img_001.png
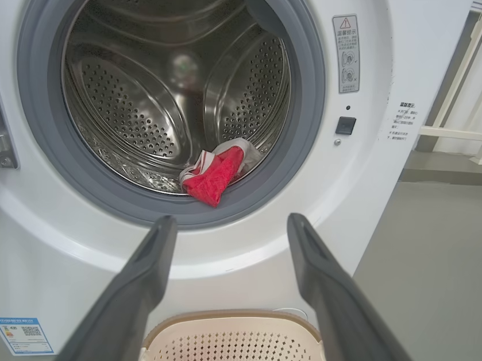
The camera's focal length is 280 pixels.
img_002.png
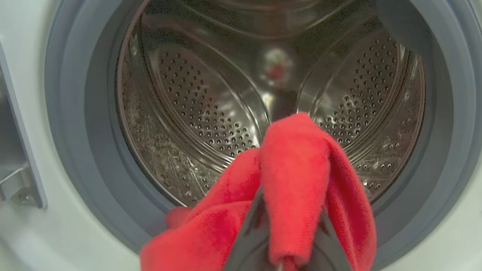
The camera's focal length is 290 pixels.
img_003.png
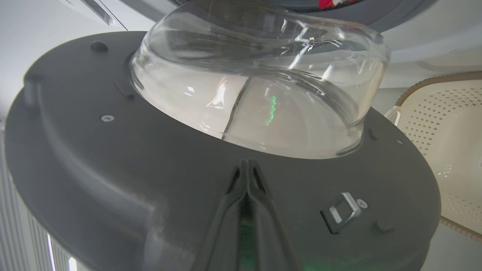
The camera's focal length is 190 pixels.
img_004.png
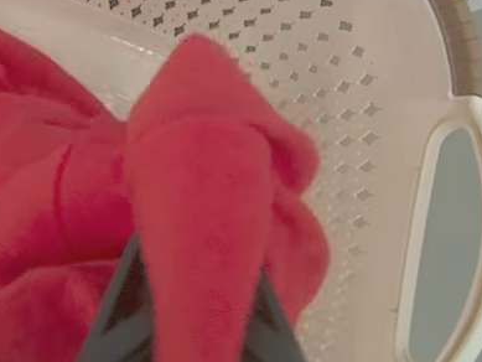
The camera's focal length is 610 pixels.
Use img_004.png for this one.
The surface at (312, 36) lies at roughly 253 mm from the camera.
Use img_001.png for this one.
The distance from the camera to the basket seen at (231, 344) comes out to 496 mm.
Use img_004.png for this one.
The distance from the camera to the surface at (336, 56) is 250 mm.
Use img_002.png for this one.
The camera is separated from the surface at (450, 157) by 212 mm.
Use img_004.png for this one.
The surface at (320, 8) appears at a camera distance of 245 mm.
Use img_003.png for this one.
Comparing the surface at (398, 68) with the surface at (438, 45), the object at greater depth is the surface at (398, 68).
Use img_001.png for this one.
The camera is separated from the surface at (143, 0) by 556 mm.
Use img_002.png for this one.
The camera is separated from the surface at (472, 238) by 240 mm.
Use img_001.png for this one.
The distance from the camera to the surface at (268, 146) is 422 mm.
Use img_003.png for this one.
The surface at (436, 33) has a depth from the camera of 248 mm.
